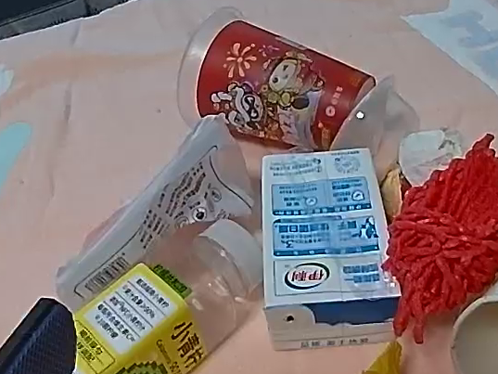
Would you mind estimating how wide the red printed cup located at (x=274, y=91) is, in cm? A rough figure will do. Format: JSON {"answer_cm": 7}
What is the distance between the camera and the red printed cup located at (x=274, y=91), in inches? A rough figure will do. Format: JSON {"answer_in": 14}
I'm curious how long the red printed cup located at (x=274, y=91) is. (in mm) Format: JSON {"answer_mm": 113}
